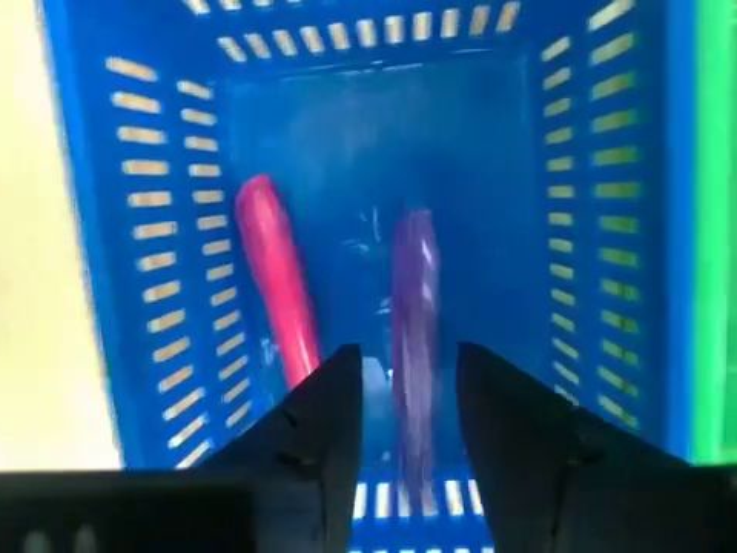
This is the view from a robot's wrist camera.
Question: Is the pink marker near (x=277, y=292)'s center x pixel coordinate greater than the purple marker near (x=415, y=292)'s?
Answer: no

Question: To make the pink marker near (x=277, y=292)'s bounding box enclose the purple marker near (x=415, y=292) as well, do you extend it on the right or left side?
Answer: right

